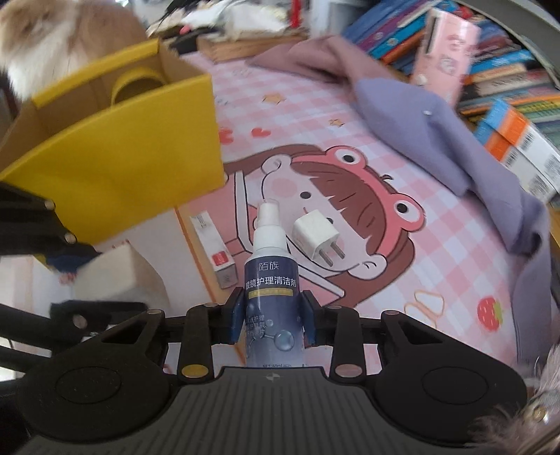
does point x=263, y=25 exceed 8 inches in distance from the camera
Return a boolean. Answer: True
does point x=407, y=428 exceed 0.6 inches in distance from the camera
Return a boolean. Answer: True
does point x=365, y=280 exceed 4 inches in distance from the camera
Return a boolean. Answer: True
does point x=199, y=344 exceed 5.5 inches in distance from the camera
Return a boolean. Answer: False
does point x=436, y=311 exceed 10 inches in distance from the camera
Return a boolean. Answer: False
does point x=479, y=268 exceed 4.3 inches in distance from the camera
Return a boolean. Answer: True
